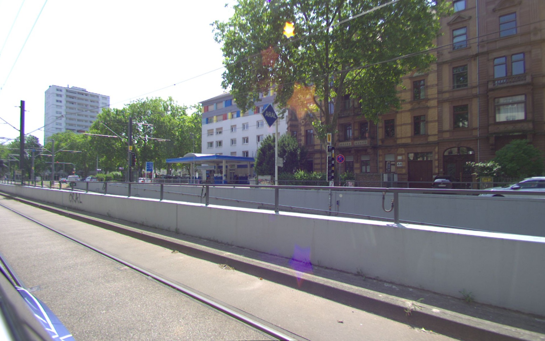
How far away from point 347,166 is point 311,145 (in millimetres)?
5208

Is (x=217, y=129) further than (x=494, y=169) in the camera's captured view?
Yes

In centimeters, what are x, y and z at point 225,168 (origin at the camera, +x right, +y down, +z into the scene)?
(-784, -25, 5165)

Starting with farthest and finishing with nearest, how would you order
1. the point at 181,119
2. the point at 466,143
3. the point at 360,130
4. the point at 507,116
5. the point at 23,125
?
1. the point at 181,119
2. the point at 360,130
3. the point at 466,143
4. the point at 507,116
5. the point at 23,125

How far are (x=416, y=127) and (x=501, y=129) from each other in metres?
10.8

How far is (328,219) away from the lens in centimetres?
1292

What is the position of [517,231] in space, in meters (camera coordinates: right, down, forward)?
(7.63, 1.83, 8.67)

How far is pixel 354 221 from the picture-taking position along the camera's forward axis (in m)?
12.1

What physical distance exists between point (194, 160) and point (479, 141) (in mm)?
40603

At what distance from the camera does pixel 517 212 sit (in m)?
8.70

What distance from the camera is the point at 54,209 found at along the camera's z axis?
1216 cm

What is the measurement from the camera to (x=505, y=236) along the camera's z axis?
29.2 ft

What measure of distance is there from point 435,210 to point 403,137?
2149 cm

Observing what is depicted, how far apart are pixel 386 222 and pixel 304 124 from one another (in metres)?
27.3

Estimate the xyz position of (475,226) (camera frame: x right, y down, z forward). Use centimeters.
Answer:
(687, 183, 937)

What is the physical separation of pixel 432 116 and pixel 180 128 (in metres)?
62.0

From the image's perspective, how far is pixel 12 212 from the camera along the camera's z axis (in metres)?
12.8

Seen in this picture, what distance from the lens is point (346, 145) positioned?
106ft

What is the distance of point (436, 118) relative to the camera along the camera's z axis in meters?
27.6

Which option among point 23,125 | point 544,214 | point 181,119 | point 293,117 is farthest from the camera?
point 181,119

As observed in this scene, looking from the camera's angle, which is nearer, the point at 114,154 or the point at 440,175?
the point at 440,175

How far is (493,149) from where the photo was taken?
24.4m

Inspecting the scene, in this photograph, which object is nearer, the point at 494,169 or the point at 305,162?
the point at 494,169
